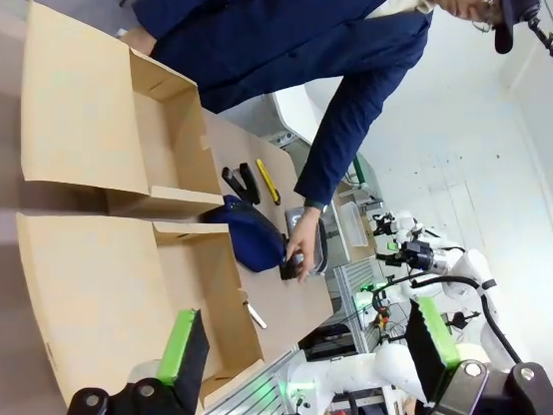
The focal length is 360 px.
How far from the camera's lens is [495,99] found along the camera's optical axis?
310.7cm

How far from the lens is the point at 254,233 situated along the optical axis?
73.8 cm

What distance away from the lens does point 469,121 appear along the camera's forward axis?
3182 mm

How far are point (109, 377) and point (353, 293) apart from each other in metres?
1.88

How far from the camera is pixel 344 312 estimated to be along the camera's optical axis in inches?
79.68

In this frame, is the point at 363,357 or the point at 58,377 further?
the point at 363,357

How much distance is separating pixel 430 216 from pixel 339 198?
1482 millimetres

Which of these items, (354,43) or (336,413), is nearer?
(354,43)

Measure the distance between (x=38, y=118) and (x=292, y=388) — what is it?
0.95 metres

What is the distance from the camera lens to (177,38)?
2.354 ft

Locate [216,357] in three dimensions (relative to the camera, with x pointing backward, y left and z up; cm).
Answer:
(-58.5, 10.6, -25.9)

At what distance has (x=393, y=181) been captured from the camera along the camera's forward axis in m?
3.41

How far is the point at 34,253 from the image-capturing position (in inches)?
9.79

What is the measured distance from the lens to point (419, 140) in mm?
3363

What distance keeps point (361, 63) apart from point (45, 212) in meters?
0.69

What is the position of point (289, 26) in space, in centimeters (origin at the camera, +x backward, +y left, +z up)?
(-66.0, -2.4, 36.1)

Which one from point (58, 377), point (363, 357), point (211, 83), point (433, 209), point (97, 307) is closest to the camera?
point (58, 377)

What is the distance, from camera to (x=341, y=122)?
847 millimetres

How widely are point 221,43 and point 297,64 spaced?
17.3cm

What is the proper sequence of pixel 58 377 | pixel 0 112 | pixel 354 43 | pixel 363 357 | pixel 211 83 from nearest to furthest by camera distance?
pixel 58 377 → pixel 0 112 → pixel 354 43 → pixel 211 83 → pixel 363 357

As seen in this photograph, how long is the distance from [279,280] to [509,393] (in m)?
0.83

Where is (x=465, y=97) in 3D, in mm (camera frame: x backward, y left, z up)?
(-3238, -1920, 1145)

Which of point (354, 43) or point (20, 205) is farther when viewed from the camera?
point (354, 43)
